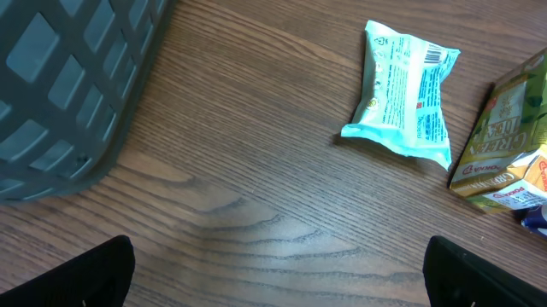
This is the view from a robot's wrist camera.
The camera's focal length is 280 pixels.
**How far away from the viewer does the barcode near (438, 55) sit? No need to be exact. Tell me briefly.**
Its depth is about 240 mm.

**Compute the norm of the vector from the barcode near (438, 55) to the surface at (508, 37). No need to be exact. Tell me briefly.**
Just about 126 mm.

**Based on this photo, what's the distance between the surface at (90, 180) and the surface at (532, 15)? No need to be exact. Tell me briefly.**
Around 465 mm.

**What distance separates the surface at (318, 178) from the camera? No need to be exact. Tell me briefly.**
That's 219 mm.

